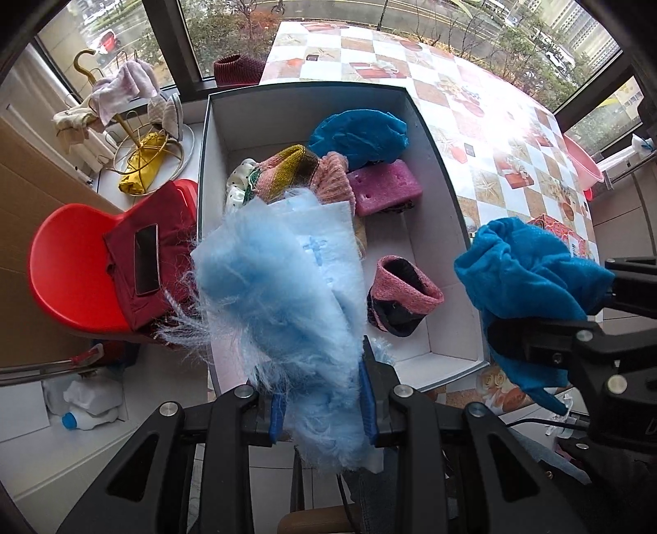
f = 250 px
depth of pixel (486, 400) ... 24.5 cm
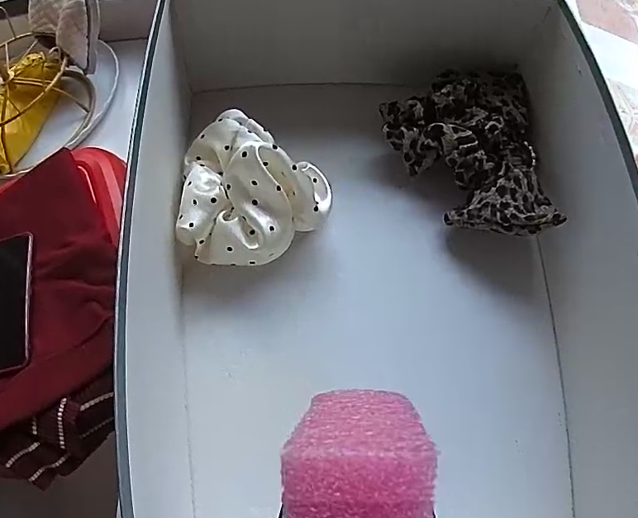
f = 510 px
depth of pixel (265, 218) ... 22.5 cm
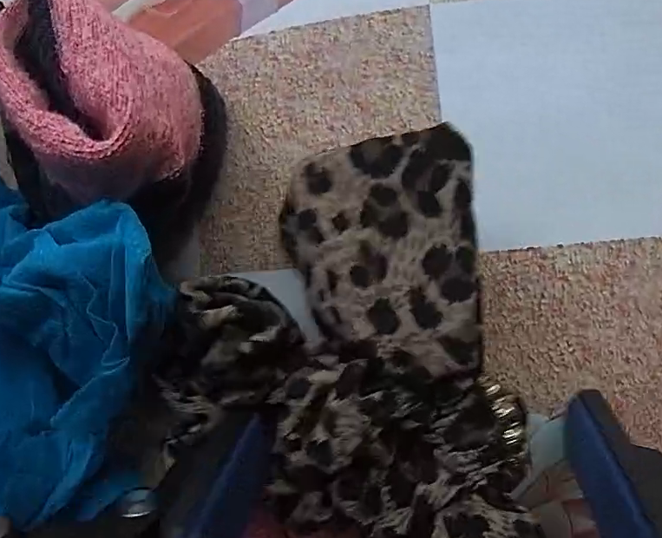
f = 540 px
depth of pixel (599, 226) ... 11.1 cm
